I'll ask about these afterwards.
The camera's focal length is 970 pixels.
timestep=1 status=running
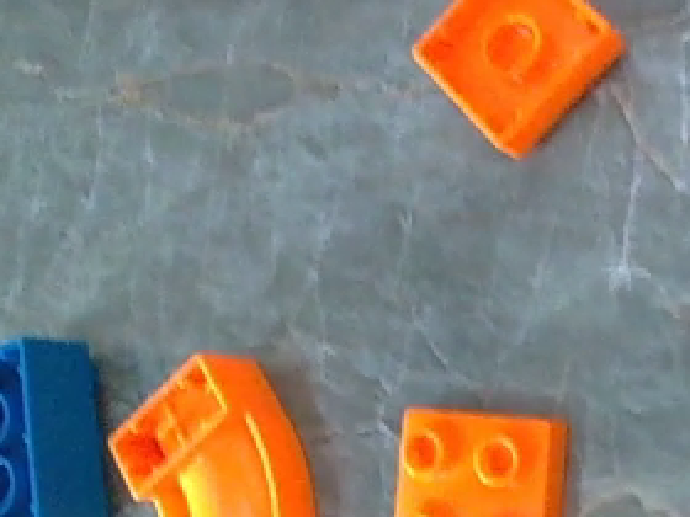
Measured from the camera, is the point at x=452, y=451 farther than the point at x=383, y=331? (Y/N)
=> N
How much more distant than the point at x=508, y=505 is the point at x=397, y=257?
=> ~36 millimetres
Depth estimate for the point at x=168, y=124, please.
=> ~261 millimetres
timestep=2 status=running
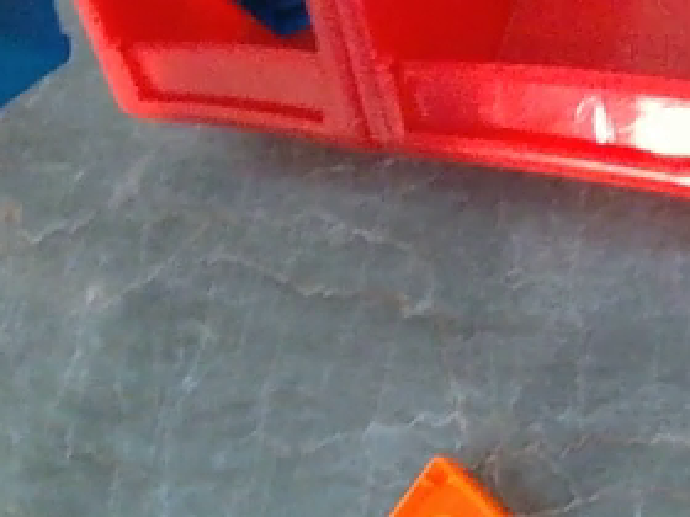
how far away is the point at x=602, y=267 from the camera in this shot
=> ~256 millimetres
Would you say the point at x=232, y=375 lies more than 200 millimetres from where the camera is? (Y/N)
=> Y
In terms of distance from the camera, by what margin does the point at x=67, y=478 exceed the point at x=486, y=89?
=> ~114 millimetres
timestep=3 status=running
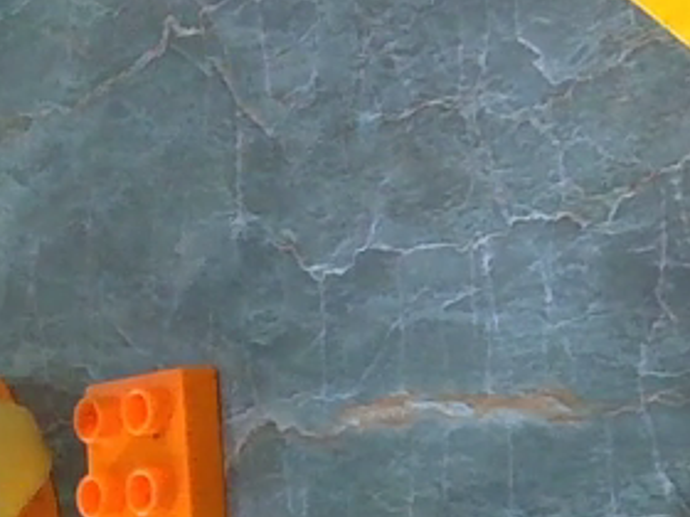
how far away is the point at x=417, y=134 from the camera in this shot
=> ~182 millimetres
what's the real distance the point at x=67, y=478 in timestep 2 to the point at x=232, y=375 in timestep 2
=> ~79 millimetres
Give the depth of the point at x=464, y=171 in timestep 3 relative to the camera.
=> ~174 millimetres
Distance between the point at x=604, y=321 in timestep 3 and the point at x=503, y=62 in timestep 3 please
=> ~51 millimetres
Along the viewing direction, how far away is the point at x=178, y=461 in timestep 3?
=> ~202 millimetres
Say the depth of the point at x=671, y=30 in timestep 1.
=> ~184 millimetres
